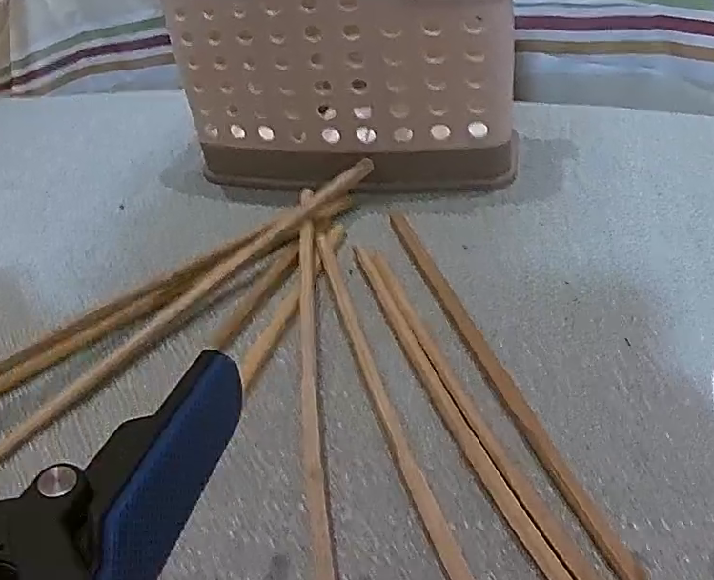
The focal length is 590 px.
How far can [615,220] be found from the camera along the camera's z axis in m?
0.259

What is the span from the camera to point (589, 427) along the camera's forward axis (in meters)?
0.187

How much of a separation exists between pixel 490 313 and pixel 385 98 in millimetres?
117

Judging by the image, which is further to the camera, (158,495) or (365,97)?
(365,97)

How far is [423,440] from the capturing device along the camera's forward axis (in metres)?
0.198

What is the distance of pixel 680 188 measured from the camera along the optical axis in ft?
0.876

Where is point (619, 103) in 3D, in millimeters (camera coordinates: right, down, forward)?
(210, -149, 419)

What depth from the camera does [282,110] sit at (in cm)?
29.2

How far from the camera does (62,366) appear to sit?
24.7cm

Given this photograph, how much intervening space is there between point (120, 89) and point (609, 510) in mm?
638

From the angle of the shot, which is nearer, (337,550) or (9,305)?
(337,550)

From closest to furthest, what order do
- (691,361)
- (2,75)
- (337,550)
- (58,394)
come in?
(337,550), (691,361), (58,394), (2,75)

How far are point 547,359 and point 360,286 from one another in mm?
88

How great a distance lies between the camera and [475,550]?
166mm

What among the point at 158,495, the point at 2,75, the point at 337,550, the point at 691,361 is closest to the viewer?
the point at 158,495

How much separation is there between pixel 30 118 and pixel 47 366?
13.15 inches

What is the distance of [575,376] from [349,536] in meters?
0.099

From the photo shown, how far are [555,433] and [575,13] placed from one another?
33.8 cm

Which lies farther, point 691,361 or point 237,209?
point 237,209

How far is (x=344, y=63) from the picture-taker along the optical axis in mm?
263

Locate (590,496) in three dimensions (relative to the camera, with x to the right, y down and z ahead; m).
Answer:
(0.071, 0.069, 0.169)

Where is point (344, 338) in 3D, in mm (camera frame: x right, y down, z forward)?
(-5, 20, 237)

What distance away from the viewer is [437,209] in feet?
0.946
